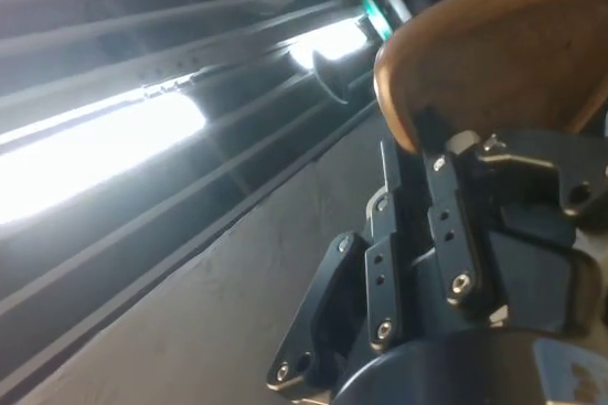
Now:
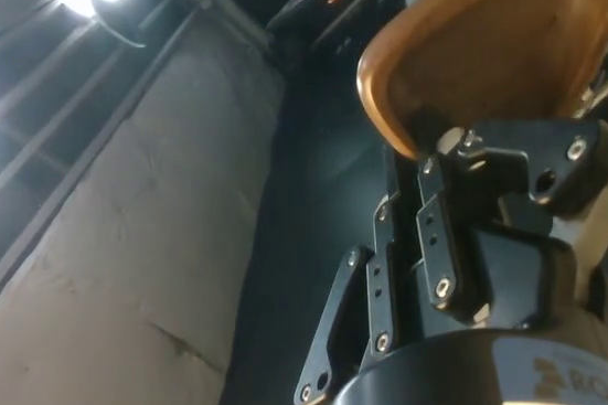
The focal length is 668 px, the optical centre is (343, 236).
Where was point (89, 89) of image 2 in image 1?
[289, 129]
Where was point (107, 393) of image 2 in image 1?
[221, 396]
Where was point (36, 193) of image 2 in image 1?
[219, 206]
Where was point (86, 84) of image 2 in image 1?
[288, 124]
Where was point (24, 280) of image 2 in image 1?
[186, 276]
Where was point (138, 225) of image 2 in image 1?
[292, 257]
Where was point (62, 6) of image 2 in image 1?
[288, 54]
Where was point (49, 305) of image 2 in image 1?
[198, 302]
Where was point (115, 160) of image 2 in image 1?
[291, 195]
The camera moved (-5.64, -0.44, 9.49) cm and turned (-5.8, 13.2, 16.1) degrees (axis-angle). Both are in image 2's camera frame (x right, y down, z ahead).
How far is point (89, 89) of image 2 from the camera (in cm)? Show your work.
In image 1: (289, 129)
Lens distortion: small
Corrected for the turn = (289, 129) rotated by (5.8, -13.2, -16.1) degrees = (87, 95)
Shift in y = 95 - 89 = 6 px, too small to triangulate
Depth by eye ≈ 277.3 cm
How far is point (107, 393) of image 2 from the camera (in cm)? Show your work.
In image 1: (221, 396)
Lens distortion: small
Corrected for the turn = (221, 396) rotated by (5.8, -13.2, -16.1) degrees = (102, 385)
Shift in y = 385 - 393 = -8 px, too small to triangulate
Depth by eye ≈ 198.1 cm
